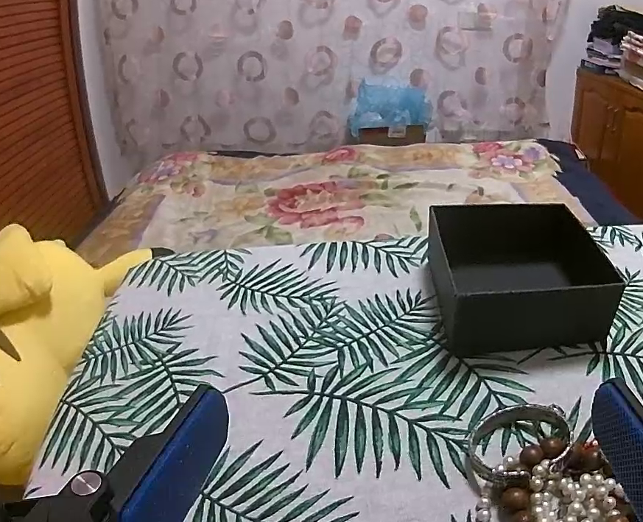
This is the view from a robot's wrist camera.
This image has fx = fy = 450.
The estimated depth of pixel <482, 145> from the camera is 1.46 meters.
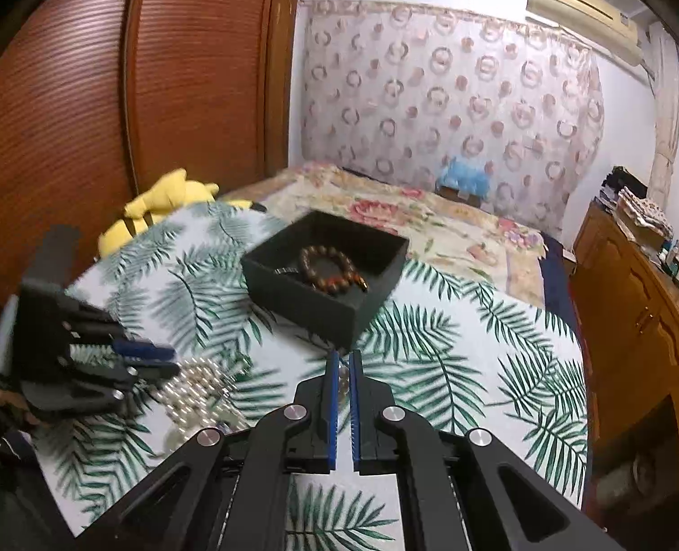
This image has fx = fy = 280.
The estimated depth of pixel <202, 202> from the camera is 0.49 meters.
